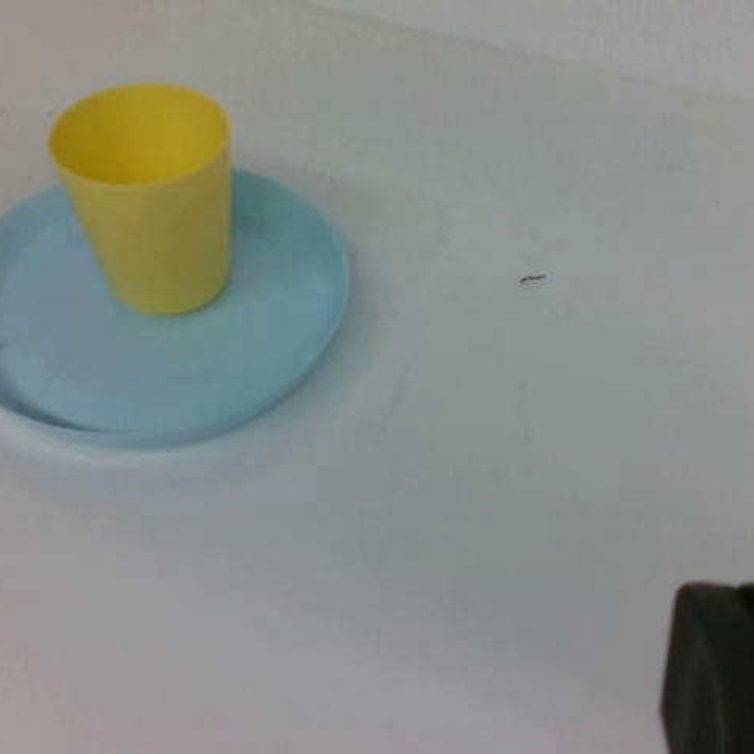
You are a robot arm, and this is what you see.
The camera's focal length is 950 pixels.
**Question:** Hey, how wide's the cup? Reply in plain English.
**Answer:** Best guess: 2.7 inches.

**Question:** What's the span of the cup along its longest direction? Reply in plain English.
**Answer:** My estimate is 4.0 inches.

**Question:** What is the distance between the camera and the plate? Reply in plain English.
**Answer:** The camera is 17.6 inches from the plate.

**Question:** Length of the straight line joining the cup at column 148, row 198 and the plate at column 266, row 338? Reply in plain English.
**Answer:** Looks like 3.6 inches.

